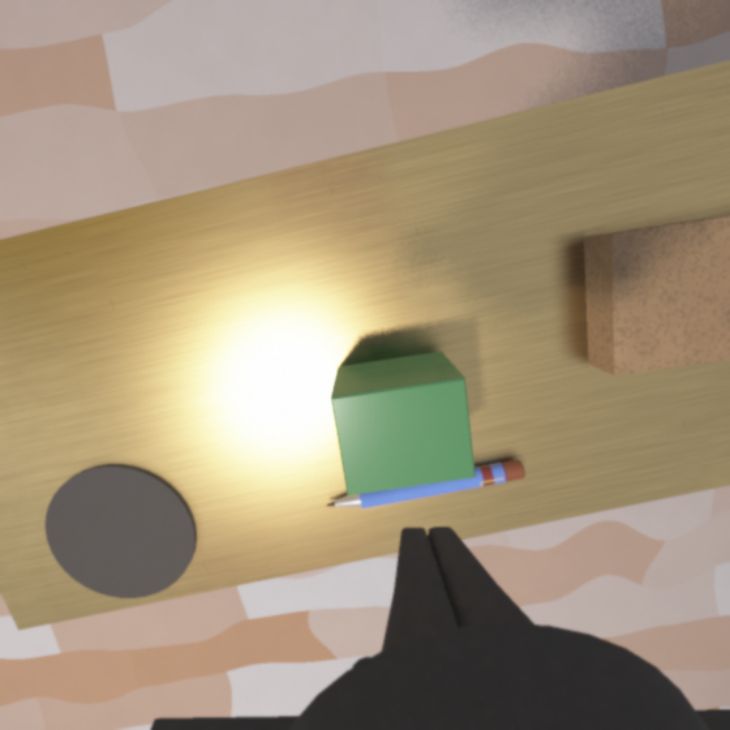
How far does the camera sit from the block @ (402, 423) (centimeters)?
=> 21.8 cm
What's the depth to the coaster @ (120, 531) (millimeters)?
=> 302 mm
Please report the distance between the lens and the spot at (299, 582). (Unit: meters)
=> 0.317 m
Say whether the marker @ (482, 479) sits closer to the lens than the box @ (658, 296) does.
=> nope
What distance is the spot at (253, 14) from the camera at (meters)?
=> 0.238 m
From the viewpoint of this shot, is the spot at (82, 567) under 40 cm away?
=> yep
